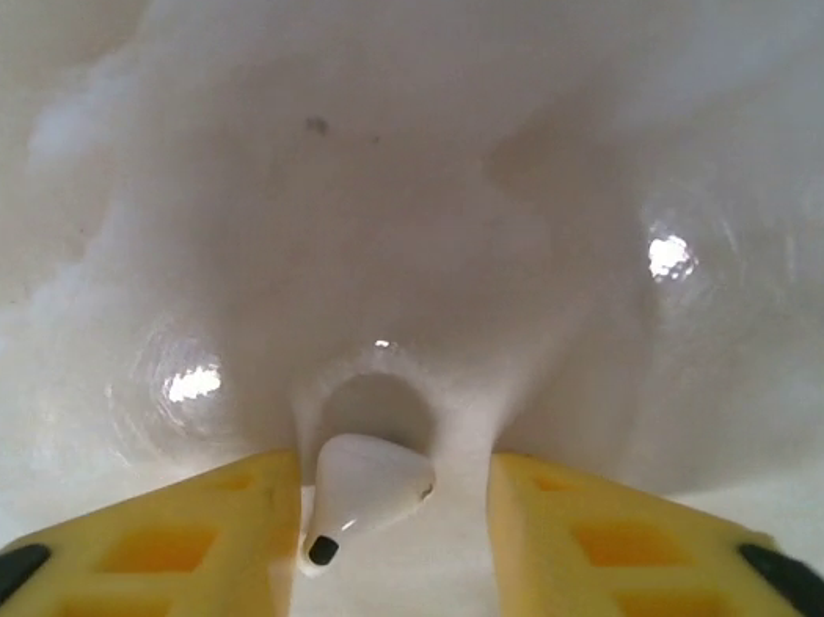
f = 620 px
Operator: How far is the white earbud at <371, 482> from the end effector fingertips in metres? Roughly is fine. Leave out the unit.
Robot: 0.01
